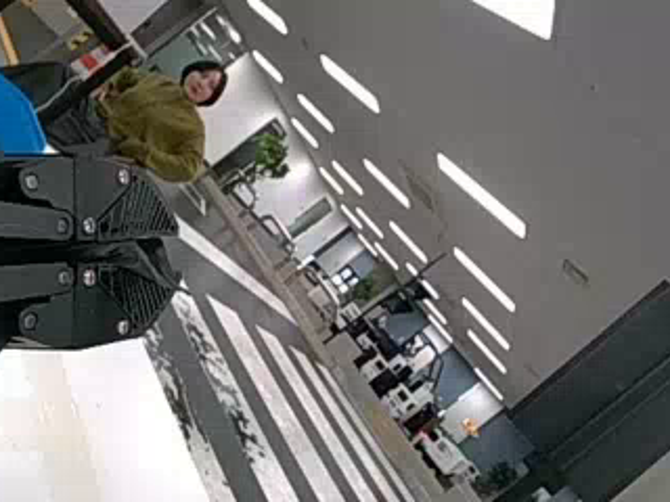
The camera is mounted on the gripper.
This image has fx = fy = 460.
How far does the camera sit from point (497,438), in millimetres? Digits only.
9738
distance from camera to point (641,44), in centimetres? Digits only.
208
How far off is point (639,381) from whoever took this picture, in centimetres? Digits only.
133
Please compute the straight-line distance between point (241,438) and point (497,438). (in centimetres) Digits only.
867
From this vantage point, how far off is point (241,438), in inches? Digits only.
102
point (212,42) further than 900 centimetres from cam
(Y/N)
N
